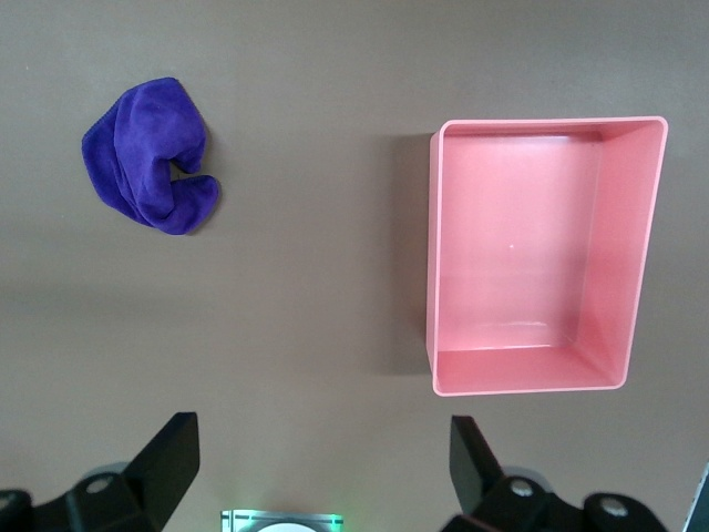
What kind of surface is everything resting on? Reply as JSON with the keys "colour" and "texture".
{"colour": "grey", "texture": "smooth and plain"}
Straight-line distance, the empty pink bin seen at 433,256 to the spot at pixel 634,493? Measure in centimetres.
56.7 cm
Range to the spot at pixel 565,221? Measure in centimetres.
57.4 cm, roughly.
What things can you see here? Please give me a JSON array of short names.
["crumpled purple-blue cloth", "pink rectangular bin", "black gripper fingers", "partly visible device with a greenish glow"]
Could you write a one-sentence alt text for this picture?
A robot gripper's view from above of a crumpled purple-blue cloth beside an empty pink bin on a grey surface.
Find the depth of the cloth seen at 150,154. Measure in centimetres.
46.1 cm from the camera.
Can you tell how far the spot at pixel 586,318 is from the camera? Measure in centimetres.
Close to 60.0 cm.
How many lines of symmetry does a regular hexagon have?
A regular hexagon has six lines of symmetry.
